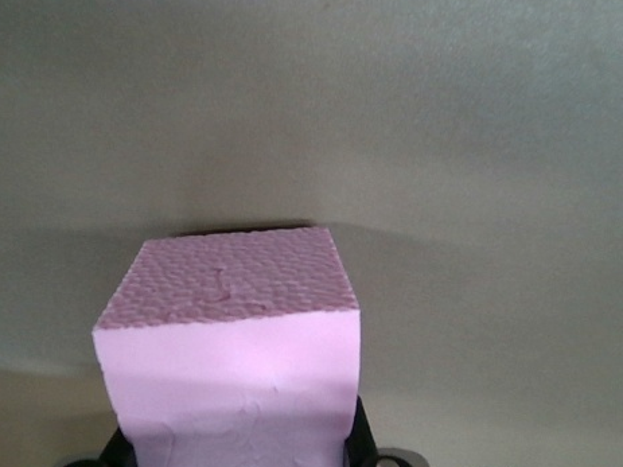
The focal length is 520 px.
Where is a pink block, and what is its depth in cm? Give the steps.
Pixel: (226, 335)
Endpoints: (109, 394), (358, 370)
Apparent size = √((358 - 109)² + (394 - 370)²) = 250 px
Real size ≈ 5.9 cm
Depth = focal length × real size / apparent size = 520 × 5.9 / 250 = 12.3 cm
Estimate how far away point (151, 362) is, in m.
0.119
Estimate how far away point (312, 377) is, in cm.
12.2
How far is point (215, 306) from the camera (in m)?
0.123
